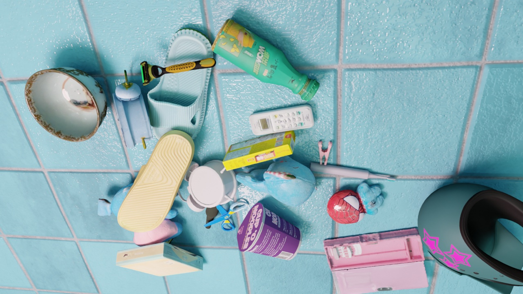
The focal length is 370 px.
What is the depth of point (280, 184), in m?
0.766
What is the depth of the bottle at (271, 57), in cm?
70.3
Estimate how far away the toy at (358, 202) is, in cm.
84.9
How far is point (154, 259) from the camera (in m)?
0.974
